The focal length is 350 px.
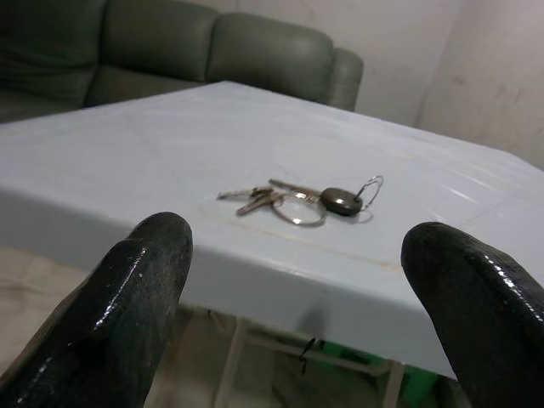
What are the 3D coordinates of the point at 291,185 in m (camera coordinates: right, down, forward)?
(0.013, -0.015, 0.292)

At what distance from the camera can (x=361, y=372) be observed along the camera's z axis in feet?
3.524

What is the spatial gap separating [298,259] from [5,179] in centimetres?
17.0

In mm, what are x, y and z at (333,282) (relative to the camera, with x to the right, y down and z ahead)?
(30, 42, 183)

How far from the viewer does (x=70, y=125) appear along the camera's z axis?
1.022ft

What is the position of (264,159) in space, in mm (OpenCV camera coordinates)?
(-12, -45, 359)

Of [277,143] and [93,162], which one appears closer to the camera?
[93,162]

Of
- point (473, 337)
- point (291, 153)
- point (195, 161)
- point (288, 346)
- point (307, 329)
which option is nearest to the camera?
point (473, 337)

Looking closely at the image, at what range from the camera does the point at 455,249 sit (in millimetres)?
80

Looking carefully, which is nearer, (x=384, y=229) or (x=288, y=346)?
(x=384, y=229)

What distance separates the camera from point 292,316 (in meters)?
0.188

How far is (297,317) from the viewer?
7.38 inches

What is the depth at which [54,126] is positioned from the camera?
298 mm

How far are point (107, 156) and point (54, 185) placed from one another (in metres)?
0.069

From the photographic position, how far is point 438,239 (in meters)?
0.087

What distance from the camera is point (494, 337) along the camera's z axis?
6.6cm

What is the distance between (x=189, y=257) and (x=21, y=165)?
182mm

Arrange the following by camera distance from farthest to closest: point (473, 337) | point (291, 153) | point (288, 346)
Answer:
point (288, 346) → point (291, 153) → point (473, 337)

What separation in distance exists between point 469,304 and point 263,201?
186mm

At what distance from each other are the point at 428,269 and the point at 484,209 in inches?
13.83

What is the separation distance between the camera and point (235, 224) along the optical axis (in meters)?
0.214

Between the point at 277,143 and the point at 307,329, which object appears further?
the point at 277,143

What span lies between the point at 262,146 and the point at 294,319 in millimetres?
253
